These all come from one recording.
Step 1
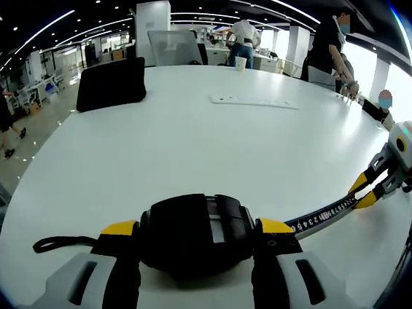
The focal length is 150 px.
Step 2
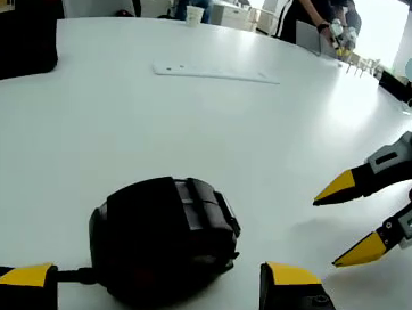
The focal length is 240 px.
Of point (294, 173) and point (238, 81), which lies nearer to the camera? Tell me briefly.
It looks like point (294, 173) is nearer.
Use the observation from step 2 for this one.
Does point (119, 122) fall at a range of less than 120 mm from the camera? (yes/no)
no
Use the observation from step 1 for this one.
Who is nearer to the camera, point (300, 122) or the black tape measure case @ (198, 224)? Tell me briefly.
The black tape measure case @ (198, 224).
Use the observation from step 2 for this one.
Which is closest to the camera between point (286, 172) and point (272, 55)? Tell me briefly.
Point (286, 172) is closest.
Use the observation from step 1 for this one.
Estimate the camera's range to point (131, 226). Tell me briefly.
It's about 89 mm away.
